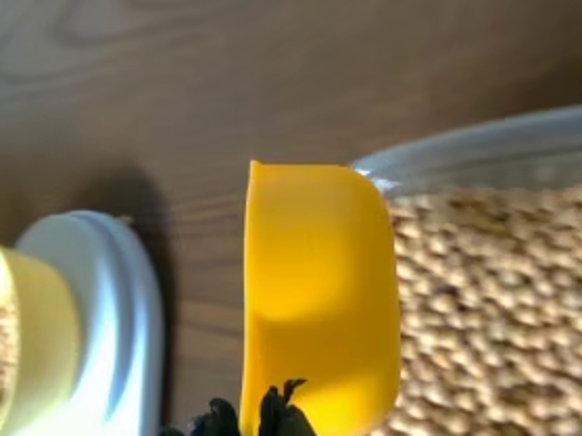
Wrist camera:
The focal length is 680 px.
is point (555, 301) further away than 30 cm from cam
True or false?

false

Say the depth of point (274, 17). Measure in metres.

0.362

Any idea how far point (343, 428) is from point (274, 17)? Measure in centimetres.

27.3

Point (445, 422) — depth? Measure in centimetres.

20.7

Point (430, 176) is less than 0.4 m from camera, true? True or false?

true

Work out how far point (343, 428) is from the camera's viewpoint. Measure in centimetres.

13.4

